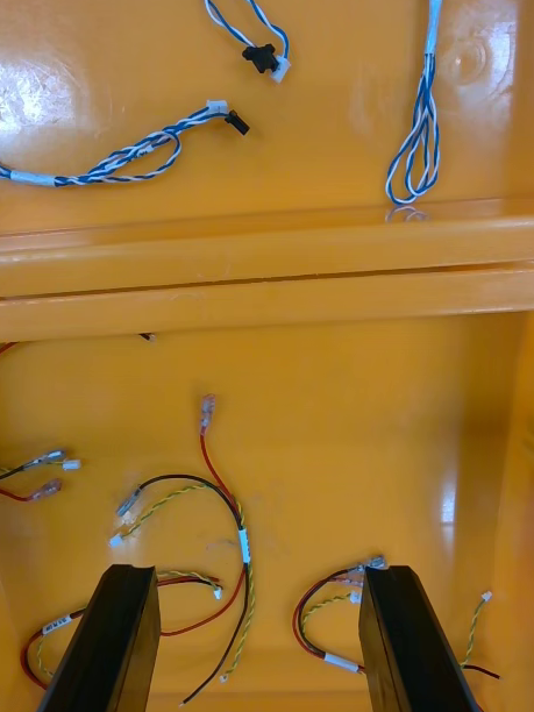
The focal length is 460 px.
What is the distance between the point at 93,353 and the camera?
0.233 metres

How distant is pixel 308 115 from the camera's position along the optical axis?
0.655 ft

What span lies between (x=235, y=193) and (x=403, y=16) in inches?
3.89

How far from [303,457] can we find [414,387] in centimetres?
7.0

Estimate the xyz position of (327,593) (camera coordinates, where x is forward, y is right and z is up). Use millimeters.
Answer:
(281, 37, -146)

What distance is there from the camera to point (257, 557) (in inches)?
10.75

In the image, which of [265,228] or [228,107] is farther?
[228,107]

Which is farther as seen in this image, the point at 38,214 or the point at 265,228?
the point at 38,214

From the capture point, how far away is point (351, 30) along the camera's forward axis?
18.9 centimetres

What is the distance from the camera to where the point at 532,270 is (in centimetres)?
15.7

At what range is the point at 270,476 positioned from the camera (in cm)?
25.6

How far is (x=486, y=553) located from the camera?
0.273 m

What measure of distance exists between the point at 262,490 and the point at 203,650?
128 mm

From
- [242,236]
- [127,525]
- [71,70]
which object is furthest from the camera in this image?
[127,525]

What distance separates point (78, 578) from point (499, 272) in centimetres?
28.3

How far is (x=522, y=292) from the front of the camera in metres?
0.160

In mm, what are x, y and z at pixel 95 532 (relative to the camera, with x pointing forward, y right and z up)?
(267, -101, -104)

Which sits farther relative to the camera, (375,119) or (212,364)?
(212,364)

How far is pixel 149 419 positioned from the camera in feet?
0.803

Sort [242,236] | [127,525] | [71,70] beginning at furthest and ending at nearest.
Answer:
[127,525], [71,70], [242,236]

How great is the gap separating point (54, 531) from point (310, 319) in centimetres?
21.0

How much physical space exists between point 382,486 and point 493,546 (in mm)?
81

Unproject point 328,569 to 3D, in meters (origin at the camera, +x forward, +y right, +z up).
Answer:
(0.276, 0.037, -0.129)
